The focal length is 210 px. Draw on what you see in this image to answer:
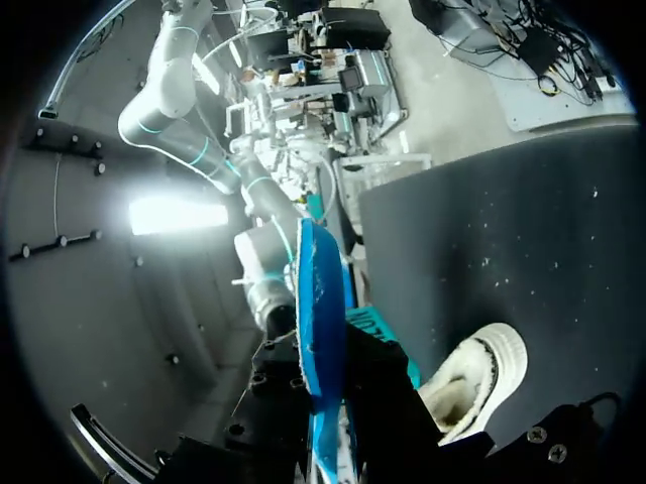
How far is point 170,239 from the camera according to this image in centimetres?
244.3

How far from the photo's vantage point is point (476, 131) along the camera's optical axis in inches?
30.27

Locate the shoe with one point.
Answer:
(474, 378)

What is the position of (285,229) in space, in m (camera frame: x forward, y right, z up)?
(0.412, -0.086, 0.036)

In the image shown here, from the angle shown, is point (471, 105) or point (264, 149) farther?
point (264, 149)

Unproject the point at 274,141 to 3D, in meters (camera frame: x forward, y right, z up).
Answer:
(1.739, -0.503, 0.973)

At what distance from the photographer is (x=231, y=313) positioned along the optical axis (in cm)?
431.0

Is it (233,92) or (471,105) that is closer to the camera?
(471,105)

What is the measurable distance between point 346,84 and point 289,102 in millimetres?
604

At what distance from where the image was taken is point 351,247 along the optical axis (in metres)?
1.36

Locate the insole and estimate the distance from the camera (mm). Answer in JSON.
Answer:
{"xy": [315, 334], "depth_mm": 67}

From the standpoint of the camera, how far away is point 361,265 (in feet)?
4.70

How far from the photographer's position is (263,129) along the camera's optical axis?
1.46 metres

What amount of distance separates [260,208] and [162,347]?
279.8cm

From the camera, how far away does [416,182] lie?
30.2cm

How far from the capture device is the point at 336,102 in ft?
6.13

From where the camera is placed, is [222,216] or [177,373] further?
[222,216]

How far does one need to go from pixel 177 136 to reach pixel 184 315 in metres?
3.11

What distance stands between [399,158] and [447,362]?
1339mm
